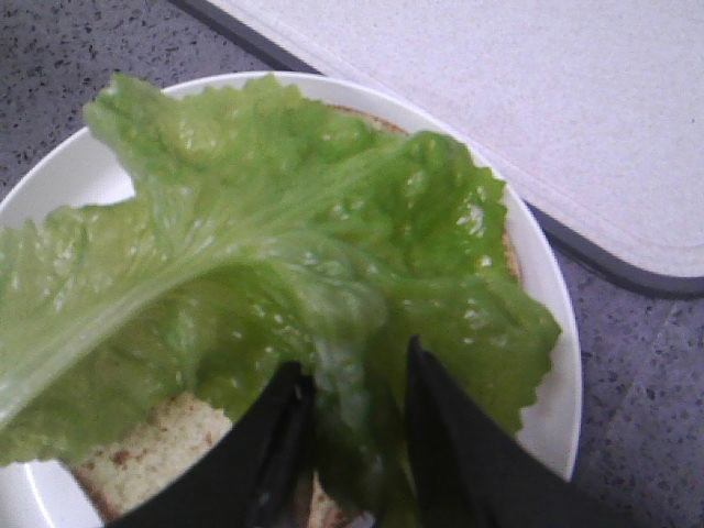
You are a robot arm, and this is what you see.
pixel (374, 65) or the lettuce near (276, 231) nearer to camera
the lettuce near (276, 231)

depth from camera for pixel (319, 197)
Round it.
0.12 metres

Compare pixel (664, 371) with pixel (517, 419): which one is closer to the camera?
pixel (517, 419)

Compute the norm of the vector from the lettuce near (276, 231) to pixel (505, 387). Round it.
0.06 metres

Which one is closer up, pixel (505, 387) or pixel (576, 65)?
pixel (505, 387)

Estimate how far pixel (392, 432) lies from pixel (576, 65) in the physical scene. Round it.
0.17 metres

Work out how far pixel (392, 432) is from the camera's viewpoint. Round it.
0.10 metres

